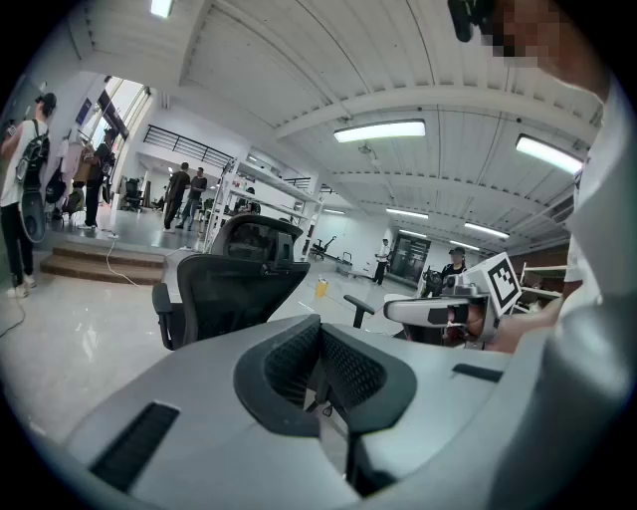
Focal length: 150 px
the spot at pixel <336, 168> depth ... 357.1 cm
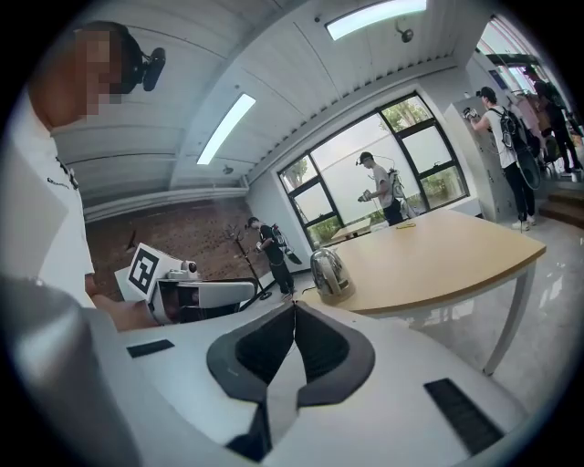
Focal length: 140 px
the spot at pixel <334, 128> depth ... 217.5 cm
